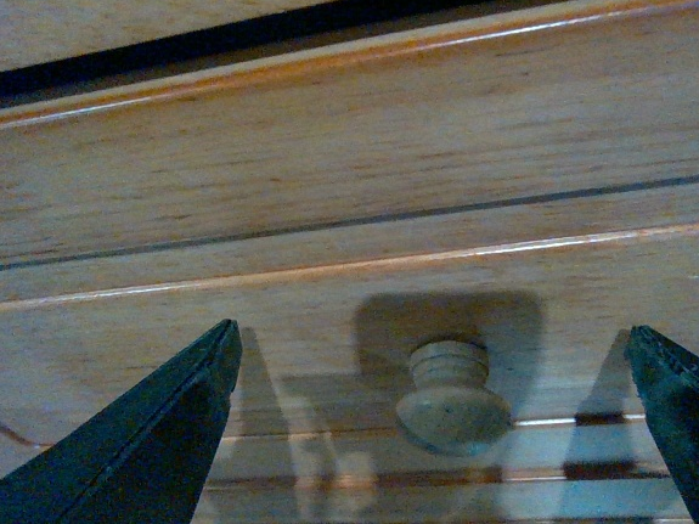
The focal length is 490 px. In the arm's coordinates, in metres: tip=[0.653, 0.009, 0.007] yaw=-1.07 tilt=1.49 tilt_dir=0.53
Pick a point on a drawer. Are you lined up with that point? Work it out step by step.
Drawer: pixel (389, 147)
Spot straight below the gripper: (431, 341)
Offset right in the picture ≈ 0.000 m
Offset up in the picture ≈ -0.001 m
Picture right, in the arm's axes = (cos(yaw), sin(yaw)) = (cos(-1.07), sin(-1.07)) = (0.480, -0.877)
Picture up, in the arm's axes = (-sin(yaw), cos(yaw)) = (0.877, 0.480)
Move = offset right × picture right + offset up × picture up = 0.000 × (0.480, -0.877) + (-0.001) × (0.877, 0.480) = (-0.001, 0.000) m
Target = tip + move = (0.653, 0.009) + (-0.001, 0.000) = (0.652, 0.009) m
Distance to move = √((-0.001)² + 0.000²) = 0.001 m
Lined up (within 0.02 m)? 0.001 < 0.02, so yes
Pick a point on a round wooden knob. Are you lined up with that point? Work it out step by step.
Round wooden knob: pixel (452, 393)
Spot straight below the gripper: (431, 341)
Offset right in the picture ≈ 0.003 m
Offset up in the picture ≈ -0.007 m
Picture right, in the arm's axes = (cos(yaw), sin(yaw)) = (cos(-1.07), sin(-1.07)) = (0.480, -0.877)
Picture up, in the arm's axes = (-sin(yaw), cos(yaw)) = (0.877, 0.480)
Move = offset right × picture right + offset up × picture up = 0.003 × (0.480, -0.877) + (-0.007) × (0.877, 0.480) = (-0.005, -0.006) m
Target = tip + move = (0.653, 0.009) + (-0.005, -0.006) = (0.648, 0.003) m
Distance to move = √((-0.005)² + (-0.006)²) = 0.008 m
Lined up (within 0.02 m)? 0.008 < 0.02, so yes
